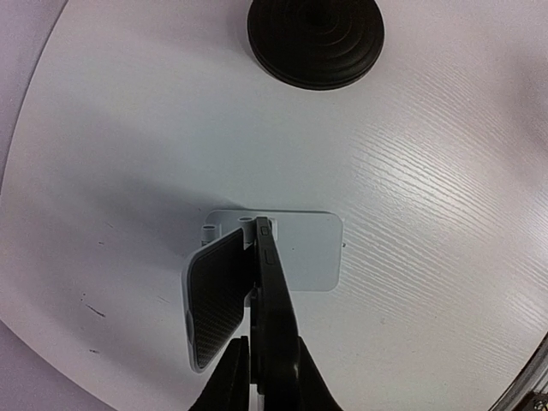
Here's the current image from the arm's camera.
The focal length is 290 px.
**Question:** Quick one: depth of the spot at 170,29?
**Answer:** 8.7in

**Question:** Kindly provide the distance between the spot at 139,127 and the spot at 443,32.
**Answer:** 11.4in

**Question:** I want the one farther from the camera, the spot at 103,323 or the spot at 141,92.
**Answer:** the spot at 103,323

**Question:** For this image, determine the depth of the spot at 505,265.
**Answer:** 8.8in

